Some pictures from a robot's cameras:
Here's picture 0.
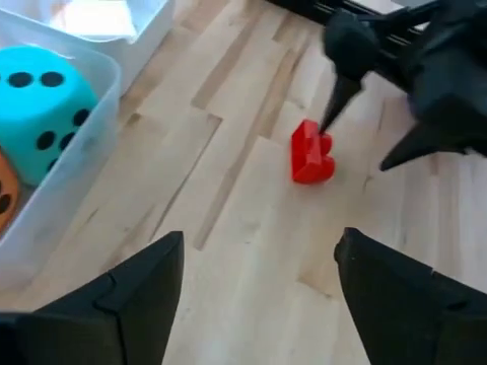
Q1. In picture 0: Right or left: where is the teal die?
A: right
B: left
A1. B

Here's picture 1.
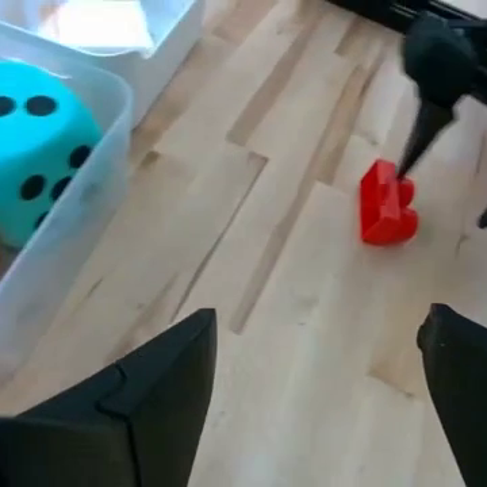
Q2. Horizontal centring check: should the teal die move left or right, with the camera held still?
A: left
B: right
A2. B

